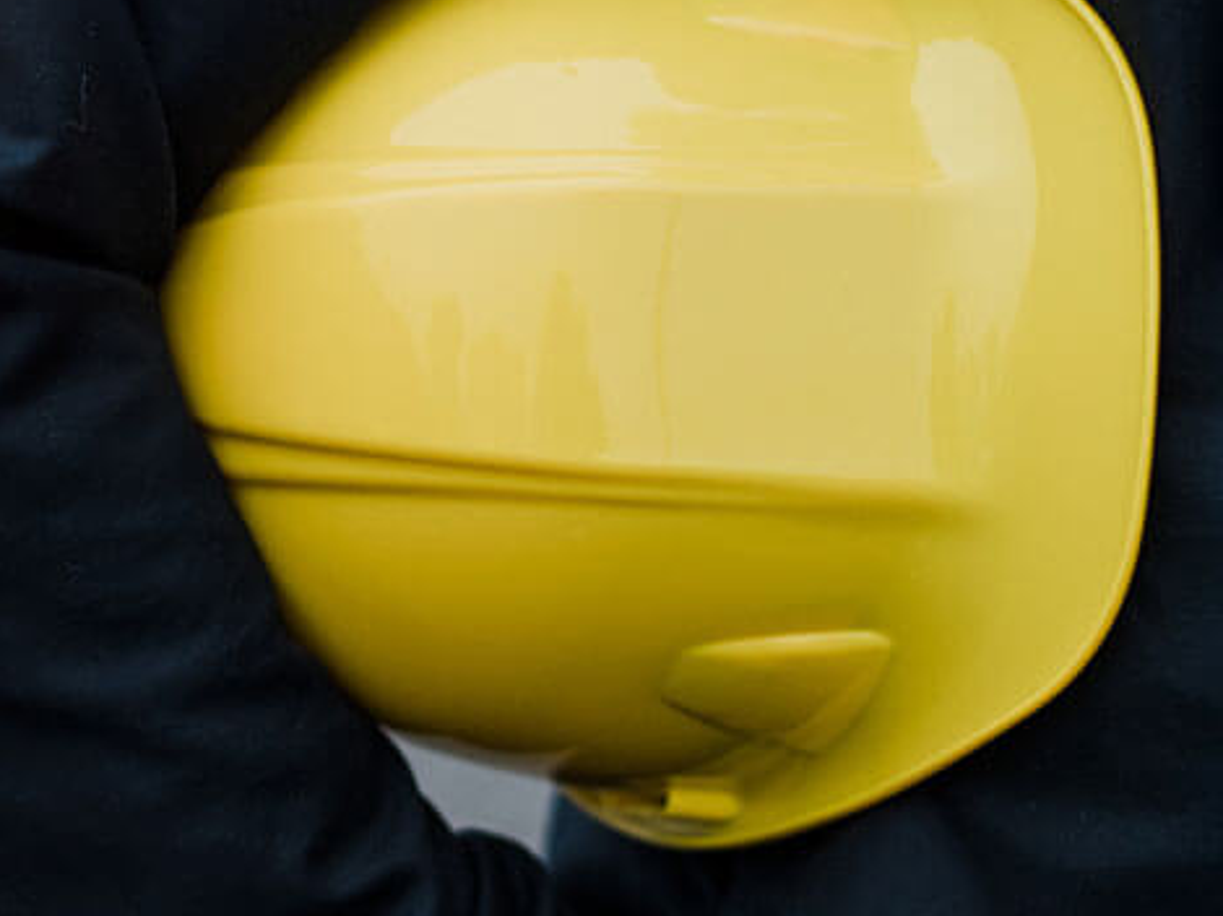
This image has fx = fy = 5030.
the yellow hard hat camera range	116 centimeters.
